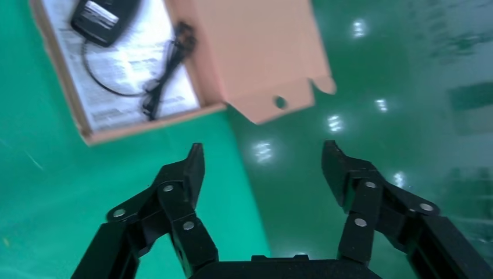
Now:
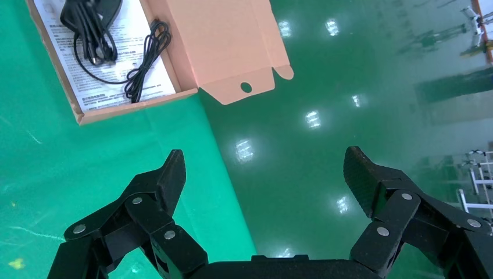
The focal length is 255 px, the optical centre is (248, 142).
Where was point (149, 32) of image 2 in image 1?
[172, 38]
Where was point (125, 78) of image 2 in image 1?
[142, 90]
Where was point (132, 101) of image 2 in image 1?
[150, 118]
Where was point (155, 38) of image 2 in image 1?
[179, 44]
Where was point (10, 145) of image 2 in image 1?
[7, 172]
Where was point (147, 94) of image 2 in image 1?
[167, 109]
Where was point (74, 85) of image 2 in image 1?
[83, 99]
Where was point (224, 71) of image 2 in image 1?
[255, 83]
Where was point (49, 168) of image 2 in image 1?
[52, 198]
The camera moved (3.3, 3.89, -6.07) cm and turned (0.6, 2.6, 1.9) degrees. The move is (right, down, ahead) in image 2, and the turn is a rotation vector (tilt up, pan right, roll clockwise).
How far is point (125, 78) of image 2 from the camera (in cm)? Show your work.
In image 1: (142, 90)
Lens distortion: small
Corrected for the turn = (142, 90) rotated by (-0.6, -2.6, -1.9) degrees = (127, 96)
Disparity in y = 96 - 78 = 18 px
Pixels from centre = 96 - 142 = -46 px
Depth = (focal length × move down - pixels from centre × move ahead) / disparity = (255 × 3.89 - (-46) × (-6.07)) / 18 = (991.95 - 279.22) / 18 = 712.73 / 18 = 39.6 cm
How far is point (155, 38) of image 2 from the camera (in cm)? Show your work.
In image 1: (179, 44)
Lens distortion: small
Corrected for the turn = (179, 44) rotated by (-0.6, -2.6, -1.9) degrees = (163, 48)
Disparity in y = 48 - 38 = 10 px
Pixels from centre = 48 - 142 = -94 px
Depth = (focal length × move down - pixels from centre × move ahead) / disparity = (255 × 3.89 - (-94) × (-6.07)) / 10 = (991.95 - 570.58) / 10 = 421.37 / 10 = 42.1 cm
